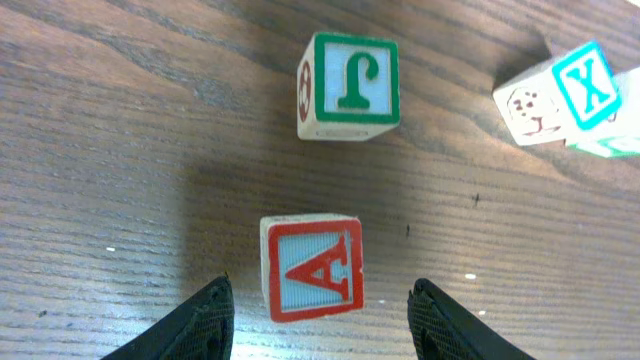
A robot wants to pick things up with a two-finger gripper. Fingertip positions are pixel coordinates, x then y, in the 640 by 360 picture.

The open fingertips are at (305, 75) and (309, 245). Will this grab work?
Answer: No

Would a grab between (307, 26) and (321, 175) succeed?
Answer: Yes

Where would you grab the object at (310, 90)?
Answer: [[333, 20], [337, 183]]

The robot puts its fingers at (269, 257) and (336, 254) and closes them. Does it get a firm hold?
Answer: No

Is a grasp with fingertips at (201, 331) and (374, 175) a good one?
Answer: Yes

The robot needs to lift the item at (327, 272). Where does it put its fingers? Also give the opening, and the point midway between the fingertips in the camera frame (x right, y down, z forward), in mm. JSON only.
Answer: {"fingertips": [[230, 260], [369, 250]], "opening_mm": 53, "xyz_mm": [-7, 28, 121]}

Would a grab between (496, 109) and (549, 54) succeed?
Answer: Yes

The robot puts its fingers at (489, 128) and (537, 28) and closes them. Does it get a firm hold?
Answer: Yes

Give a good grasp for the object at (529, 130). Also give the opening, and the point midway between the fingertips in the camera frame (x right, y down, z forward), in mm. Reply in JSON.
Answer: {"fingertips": [[513, 185], [571, 36]], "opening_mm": 85, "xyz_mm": [106, -35, 154]}

